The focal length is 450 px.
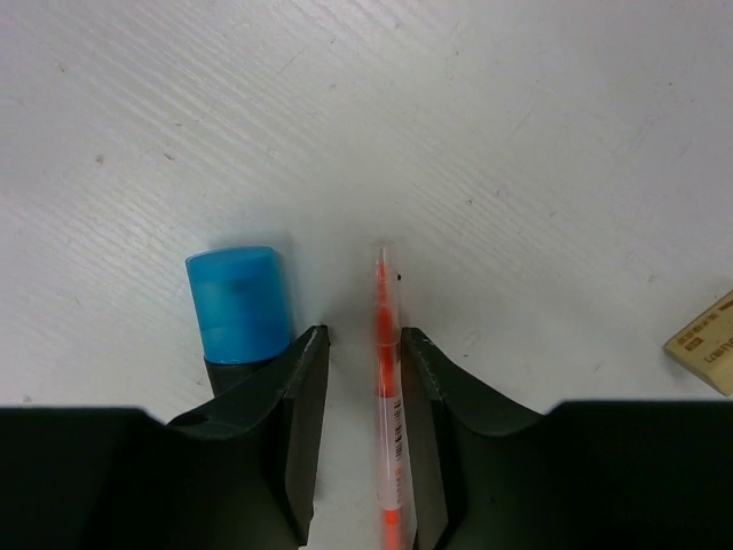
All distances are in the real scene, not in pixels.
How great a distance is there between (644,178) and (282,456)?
0.135 metres

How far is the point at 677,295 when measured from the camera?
5.99 inches

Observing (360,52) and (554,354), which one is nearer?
(360,52)

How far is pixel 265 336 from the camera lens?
5.31 inches

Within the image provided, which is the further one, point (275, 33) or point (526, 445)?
point (275, 33)

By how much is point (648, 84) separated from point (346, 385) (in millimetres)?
132

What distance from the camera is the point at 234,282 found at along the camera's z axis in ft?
0.425

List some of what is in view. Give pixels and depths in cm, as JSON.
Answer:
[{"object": "worktop", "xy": [515, 138], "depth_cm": 13.3}, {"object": "red pen", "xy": [386, 328], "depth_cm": 14.9}]

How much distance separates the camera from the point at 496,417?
74 millimetres

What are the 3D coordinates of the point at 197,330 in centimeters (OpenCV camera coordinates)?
(-5.4, 1.9, 14.7)

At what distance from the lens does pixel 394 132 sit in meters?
0.131

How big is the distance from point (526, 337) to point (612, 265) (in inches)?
1.44

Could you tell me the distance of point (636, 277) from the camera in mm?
149

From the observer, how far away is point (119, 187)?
0.433 feet

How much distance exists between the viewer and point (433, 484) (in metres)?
0.063

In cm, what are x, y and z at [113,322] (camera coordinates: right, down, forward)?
(-8.1, 1.6, 14.5)

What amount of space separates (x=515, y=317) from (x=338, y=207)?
0.070 m

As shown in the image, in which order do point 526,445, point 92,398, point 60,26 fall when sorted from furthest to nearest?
point 92,398
point 60,26
point 526,445
